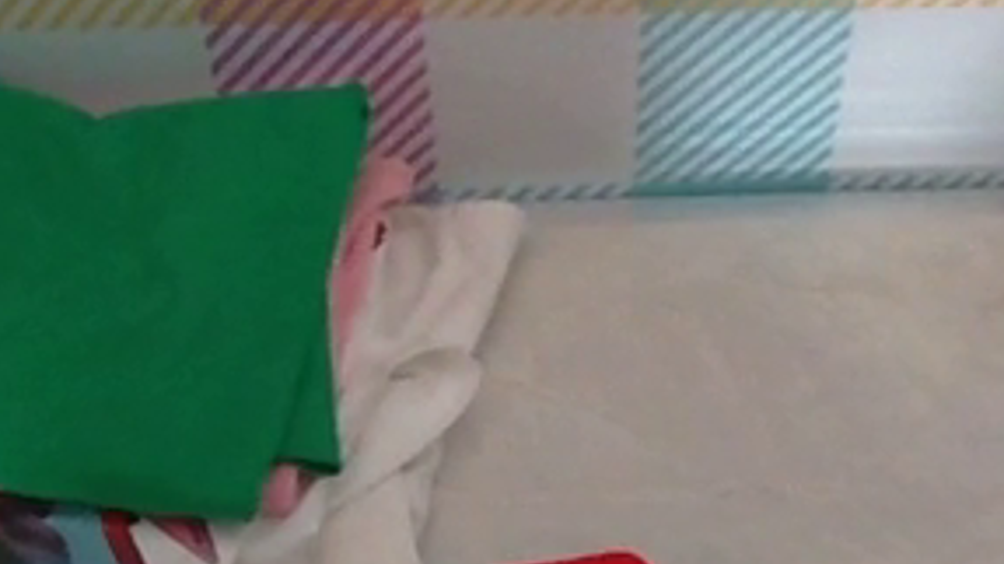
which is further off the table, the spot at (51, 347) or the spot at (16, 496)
the spot at (51, 347)
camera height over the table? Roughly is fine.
~39 cm
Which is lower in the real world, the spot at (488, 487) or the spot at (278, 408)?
the spot at (488, 487)
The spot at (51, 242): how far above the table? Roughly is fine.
~7 cm
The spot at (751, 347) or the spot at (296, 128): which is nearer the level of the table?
the spot at (751, 347)
